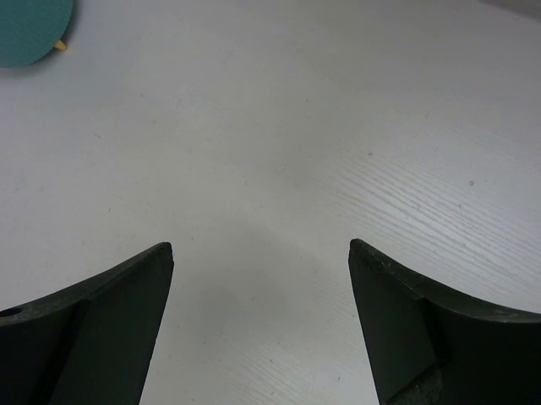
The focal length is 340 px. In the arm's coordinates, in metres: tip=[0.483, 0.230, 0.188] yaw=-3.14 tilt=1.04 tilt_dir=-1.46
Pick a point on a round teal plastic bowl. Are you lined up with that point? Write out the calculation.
Round teal plastic bowl: at (32, 24)
Spot straight below the gripper: (298, 251)
Offset right in the image ≈ -0.256 m
Offset up in the image ≈ 0.226 m
Image right, in the arm's axes = (cos(yaw), sin(yaw)) = (cos(-3.14), sin(-3.14)) = (-1.000, -0.002)
Image up, in the arm's axes = (-sin(yaw), cos(yaw)) = (0.002, -1.000)
Move = offset right · image right + offset up · image up = -0.256 · (-1.000, -0.002) + 0.226 · (0.002, -1.000) = (0.256, -0.225) m
Goal = tip + move = (0.483, 0.230) + (0.256, -0.225) = (0.739, 0.005) m
Length of the move = √(0.256² + (-0.225)²) = 0.341 m
Lined up (within 0.02 m)? 0.341 ≥ 0.02, so no
